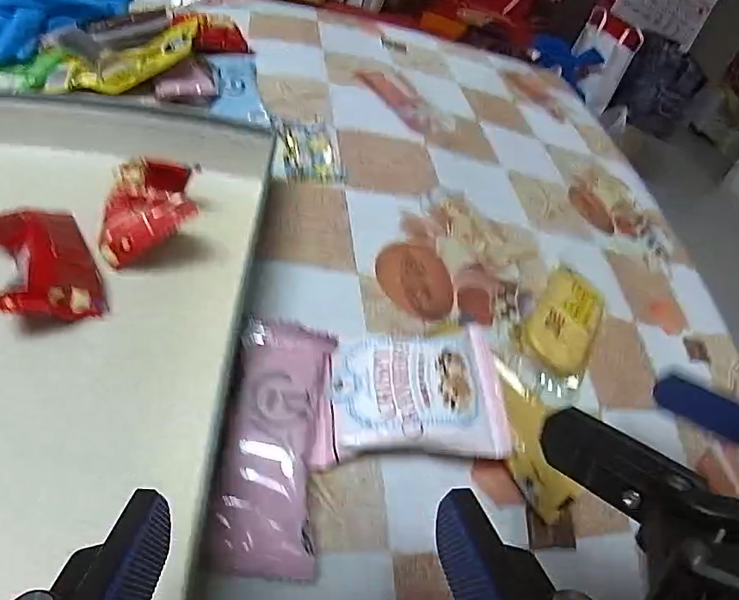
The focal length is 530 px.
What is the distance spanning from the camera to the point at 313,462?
0.18 meters

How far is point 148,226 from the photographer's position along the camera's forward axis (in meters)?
0.20

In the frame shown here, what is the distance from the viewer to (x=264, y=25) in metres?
0.42

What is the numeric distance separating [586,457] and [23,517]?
17.0cm

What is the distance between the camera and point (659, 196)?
75.92 inches

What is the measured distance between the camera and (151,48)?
0.31 meters

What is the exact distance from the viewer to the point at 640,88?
56.99 inches

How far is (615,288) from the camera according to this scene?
12.85 inches

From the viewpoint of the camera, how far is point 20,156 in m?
0.23

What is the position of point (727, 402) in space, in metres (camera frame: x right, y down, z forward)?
(0.144, 0.035, 0.173)

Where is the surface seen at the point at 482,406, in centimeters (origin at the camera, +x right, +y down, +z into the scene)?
(4.5, 4.1, 20.1)

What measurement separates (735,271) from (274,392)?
230.8 cm

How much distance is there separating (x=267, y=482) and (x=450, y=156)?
0.27m

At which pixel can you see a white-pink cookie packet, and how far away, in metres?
(415,390), 0.193 metres

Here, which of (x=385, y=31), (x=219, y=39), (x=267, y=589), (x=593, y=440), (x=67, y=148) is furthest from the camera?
(x=385, y=31)

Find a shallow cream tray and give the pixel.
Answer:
[243, 244]

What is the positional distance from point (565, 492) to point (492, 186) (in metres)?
0.22

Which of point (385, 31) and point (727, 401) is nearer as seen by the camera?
point (727, 401)

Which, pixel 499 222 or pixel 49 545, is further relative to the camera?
pixel 499 222

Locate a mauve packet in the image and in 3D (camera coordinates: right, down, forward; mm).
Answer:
[273,450], at (-31, 50, 167)
